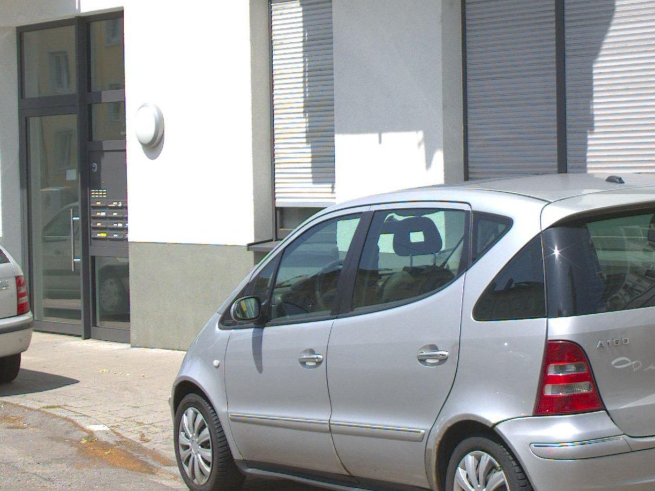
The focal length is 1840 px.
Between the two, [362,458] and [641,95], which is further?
[641,95]

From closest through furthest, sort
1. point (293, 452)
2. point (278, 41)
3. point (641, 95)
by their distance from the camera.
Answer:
point (293, 452), point (641, 95), point (278, 41)

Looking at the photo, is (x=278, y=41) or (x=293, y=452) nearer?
(x=293, y=452)

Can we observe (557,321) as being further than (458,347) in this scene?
No

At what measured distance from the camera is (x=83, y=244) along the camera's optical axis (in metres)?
19.3

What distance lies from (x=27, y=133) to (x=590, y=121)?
7860 millimetres

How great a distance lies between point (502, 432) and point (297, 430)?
1687 millimetres

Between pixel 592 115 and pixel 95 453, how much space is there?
4.01 meters

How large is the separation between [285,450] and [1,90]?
1051 cm

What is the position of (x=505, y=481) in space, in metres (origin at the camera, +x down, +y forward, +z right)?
(0.94, 7.44, 0.71)

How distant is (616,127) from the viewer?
12.3 meters

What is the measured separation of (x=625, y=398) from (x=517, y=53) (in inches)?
238

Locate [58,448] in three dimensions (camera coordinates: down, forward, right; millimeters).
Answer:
(1302, 11794, -1733)

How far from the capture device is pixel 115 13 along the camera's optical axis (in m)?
17.1

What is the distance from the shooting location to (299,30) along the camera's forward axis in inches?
591

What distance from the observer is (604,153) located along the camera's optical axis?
12.4 m

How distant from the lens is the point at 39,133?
18.5 metres

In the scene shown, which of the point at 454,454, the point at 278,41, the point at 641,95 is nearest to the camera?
the point at 454,454

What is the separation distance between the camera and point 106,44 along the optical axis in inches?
692

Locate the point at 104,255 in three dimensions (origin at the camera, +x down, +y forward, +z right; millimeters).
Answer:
(96, 17627, -2152)

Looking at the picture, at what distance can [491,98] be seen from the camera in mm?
13222

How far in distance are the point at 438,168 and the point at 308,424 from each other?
492 centimetres

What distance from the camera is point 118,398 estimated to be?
13.7 m
